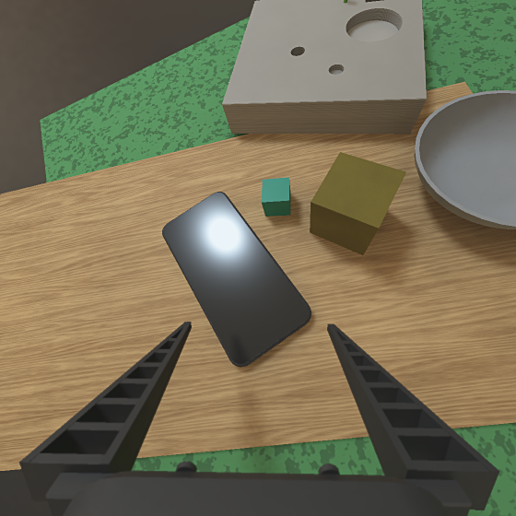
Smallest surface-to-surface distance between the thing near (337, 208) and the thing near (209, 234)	4.0 cm
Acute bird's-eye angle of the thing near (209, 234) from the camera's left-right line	57 degrees
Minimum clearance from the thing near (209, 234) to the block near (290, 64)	8.1 cm
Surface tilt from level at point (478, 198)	0 degrees
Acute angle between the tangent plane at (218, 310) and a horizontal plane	0 degrees
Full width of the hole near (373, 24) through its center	5.3 cm
